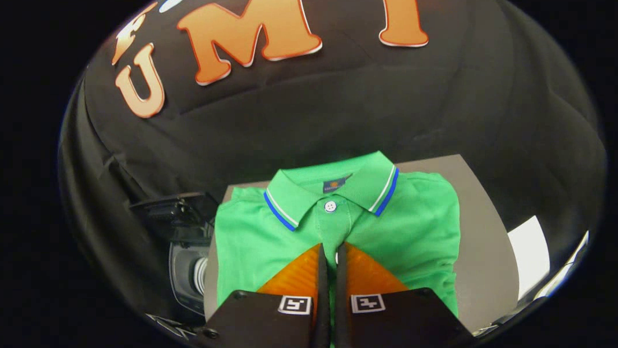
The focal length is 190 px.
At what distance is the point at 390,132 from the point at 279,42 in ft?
1.726

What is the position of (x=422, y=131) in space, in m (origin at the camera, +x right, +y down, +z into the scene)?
(0.439, -0.189, 0.616)

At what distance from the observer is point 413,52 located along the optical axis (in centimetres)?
38.5

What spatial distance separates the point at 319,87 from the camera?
0.520m

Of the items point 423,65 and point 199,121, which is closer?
point 423,65

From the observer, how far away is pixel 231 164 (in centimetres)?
77.3

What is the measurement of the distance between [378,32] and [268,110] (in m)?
0.462

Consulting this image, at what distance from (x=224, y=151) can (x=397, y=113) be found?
69.2 centimetres

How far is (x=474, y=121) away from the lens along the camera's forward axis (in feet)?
1.768

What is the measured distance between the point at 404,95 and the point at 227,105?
0.607 meters

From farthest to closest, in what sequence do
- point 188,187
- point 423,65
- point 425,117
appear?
point 188,187, point 425,117, point 423,65

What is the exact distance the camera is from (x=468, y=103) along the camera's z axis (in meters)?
0.486

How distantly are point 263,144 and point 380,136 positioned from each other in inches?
17.54

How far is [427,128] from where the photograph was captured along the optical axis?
602 millimetres

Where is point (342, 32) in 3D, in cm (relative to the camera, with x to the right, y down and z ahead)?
(7.5, -45.5, 36.5)

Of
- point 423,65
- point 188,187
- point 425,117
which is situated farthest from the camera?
point 188,187

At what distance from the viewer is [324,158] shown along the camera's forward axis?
2.449 feet

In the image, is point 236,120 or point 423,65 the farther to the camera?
point 236,120

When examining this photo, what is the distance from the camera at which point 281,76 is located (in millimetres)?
490

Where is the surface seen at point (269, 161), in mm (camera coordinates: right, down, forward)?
(-162, -59, 756)

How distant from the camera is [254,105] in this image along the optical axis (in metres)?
0.566

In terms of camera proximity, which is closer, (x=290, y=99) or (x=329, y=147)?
(x=290, y=99)

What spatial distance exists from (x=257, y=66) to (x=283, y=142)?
33.1cm
